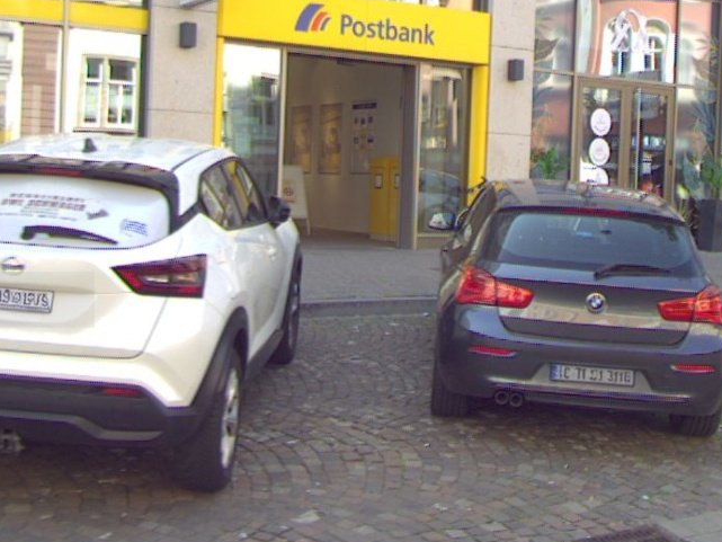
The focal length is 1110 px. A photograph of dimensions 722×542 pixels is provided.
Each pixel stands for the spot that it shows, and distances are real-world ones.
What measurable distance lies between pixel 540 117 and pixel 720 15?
13.2 feet

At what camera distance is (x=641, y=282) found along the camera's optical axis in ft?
20.5

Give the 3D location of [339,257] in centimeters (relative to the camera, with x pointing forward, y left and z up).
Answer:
(1296, 25, 16)

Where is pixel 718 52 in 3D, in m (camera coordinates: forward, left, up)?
(17.91, -5.82, 3.44)

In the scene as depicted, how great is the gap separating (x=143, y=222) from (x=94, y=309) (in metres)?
0.49

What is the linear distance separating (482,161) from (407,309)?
222 inches

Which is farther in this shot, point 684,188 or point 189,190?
point 684,188

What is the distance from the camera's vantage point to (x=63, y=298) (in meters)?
4.77

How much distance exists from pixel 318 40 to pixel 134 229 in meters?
9.51

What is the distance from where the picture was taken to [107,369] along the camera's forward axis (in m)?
4.75

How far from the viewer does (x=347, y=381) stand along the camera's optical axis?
25.1 feet

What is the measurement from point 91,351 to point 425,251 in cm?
959

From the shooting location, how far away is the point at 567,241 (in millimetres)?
6276

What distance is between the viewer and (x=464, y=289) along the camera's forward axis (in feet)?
20.8

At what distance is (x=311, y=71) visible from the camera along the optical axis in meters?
20.4

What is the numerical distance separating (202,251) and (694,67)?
568 inches

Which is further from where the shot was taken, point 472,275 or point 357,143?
point 357,143

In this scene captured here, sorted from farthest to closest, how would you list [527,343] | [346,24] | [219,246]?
[346,24] > [527,343] > [219,246]

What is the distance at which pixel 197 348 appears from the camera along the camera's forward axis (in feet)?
16.3

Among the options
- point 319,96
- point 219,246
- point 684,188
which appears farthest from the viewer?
point 319,96

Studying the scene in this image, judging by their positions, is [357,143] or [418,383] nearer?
[418,383]

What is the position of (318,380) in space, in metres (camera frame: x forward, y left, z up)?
(7.59, 0.29, -0.71)

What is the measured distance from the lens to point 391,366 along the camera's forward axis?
8.08 m
